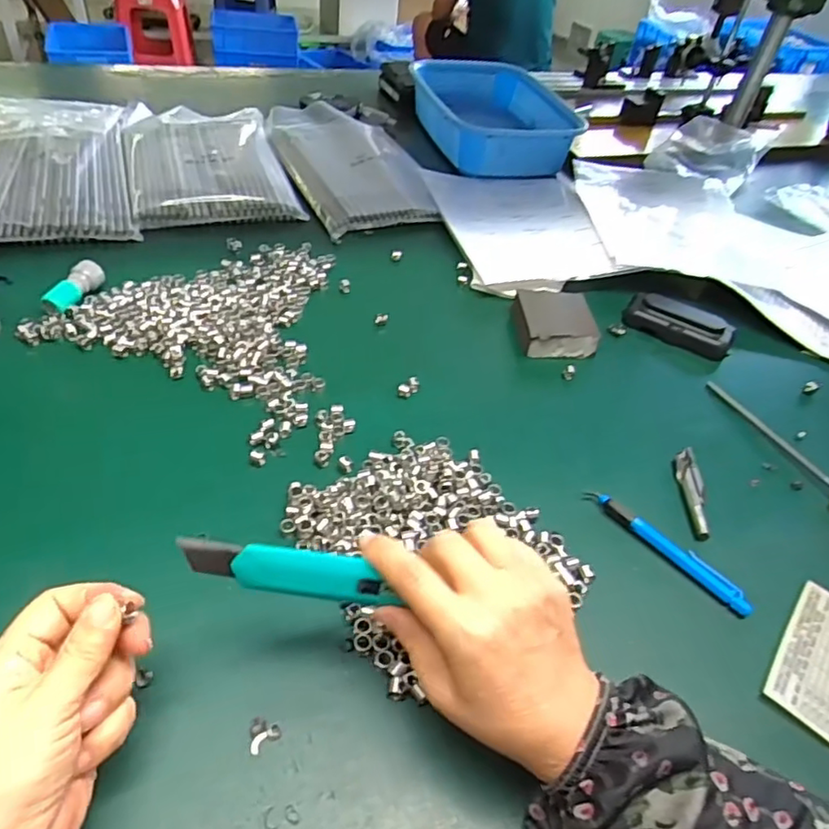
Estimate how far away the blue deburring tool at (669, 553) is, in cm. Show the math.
Edge pixels: (593, 492), (750, 614)
Real size across the view: about 13.8 cm
Apparent size = sqrt((750 - 593)^2 + (614 - 492)^2) = 199 px
Focal length: about 610 px
Depth = focal length * real size / apparent size = 610 * 13.8 / 199 = 42.3 cm
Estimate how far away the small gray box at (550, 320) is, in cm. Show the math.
Edge pixels: (512, 325), (597, 325)
Real size across the view: about 8.2 cm
Apparent size = 597 - 512 = 85 px
Depth = focal length * real size / apparent size = 610 * 8.2 / 85 = 58.8 cm
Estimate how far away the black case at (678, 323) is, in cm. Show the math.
Edge pixels: (628, 304), (732, 345)
Real size across the view: about 11.3 cm
Apparent size = sqrt((732 - 628)^2 + (345 - 304)^2) = 112 px
Depth = focal length * real size / apparent size = 610 * 11.3 / 112 = 61.5 cm
